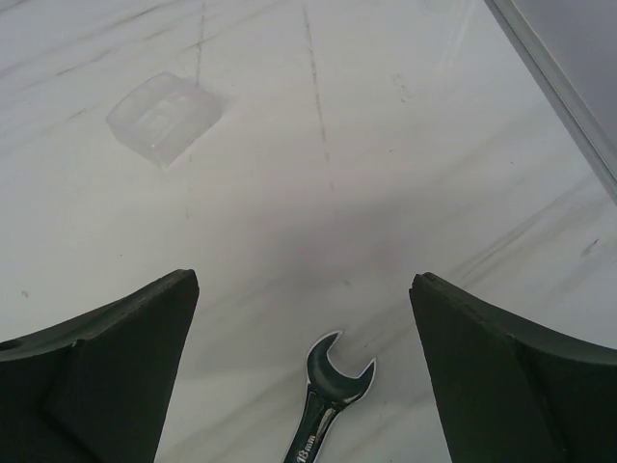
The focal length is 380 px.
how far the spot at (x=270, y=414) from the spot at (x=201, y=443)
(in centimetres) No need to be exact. 3 cm.
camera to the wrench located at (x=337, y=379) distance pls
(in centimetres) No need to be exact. 18 cm.
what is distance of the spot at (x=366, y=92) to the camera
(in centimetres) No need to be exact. 29 cm.
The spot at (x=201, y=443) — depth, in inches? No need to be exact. 7 in.
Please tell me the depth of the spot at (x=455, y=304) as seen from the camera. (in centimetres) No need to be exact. 11 cm.
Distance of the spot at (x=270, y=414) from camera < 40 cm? Yes.
